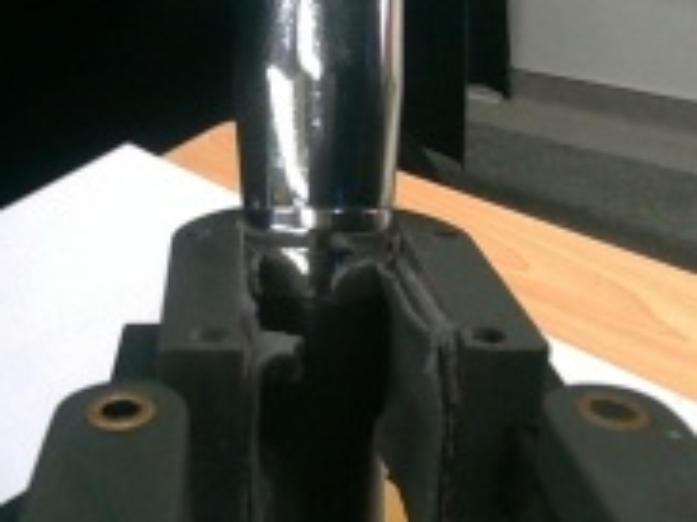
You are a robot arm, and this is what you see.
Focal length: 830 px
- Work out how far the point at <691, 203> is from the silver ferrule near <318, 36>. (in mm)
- 1596 mm
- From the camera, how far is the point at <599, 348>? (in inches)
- 15.6 in
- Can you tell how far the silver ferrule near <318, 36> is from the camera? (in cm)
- 9.3 cm
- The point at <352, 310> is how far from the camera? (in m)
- 0.093 m
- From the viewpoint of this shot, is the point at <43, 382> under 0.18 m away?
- no
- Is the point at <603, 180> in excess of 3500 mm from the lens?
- no
